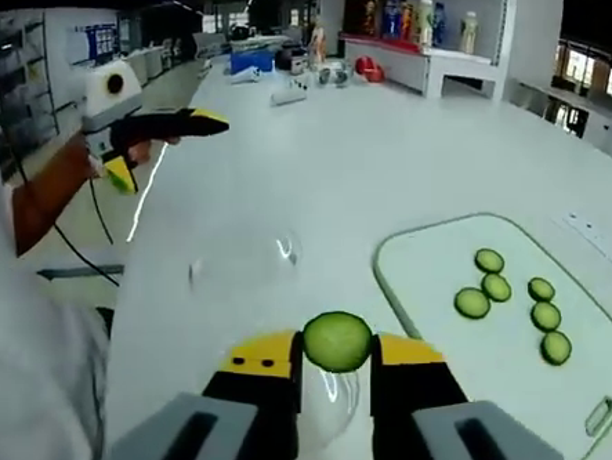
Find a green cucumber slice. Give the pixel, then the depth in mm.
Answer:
[337, 340], 112 mm

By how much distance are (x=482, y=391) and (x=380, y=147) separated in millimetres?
419

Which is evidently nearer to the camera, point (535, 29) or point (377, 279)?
point (377, 279)

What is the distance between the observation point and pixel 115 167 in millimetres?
245

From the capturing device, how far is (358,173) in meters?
0.41

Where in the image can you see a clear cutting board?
[431, 275]

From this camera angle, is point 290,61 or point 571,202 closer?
point 571,202

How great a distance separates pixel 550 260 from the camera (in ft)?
0.79

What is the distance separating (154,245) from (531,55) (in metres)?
3.15

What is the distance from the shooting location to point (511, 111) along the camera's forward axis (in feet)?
2.54

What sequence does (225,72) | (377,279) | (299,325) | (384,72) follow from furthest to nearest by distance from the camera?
(225,72)
(384,72)
(377,279)
(299,325)

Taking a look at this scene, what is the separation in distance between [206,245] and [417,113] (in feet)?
1.97

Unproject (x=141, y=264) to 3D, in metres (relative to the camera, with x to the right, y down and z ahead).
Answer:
(-0.172, 0.041, 0.269)

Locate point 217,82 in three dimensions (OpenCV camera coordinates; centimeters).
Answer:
(-36.3, -56.4, 100.1)

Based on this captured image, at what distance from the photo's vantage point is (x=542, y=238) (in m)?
0.28

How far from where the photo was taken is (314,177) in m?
0.40

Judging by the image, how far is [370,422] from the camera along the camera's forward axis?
0.16 meters

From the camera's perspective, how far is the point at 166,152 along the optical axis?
477 mm

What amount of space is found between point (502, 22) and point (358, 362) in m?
1.16
